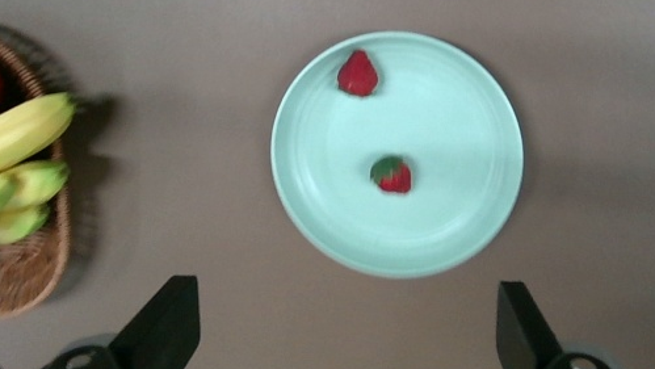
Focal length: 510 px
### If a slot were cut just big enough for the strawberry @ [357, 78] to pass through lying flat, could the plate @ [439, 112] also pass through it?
No

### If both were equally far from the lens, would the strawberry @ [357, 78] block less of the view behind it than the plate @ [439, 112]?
Yes

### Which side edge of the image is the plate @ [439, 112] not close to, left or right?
Left

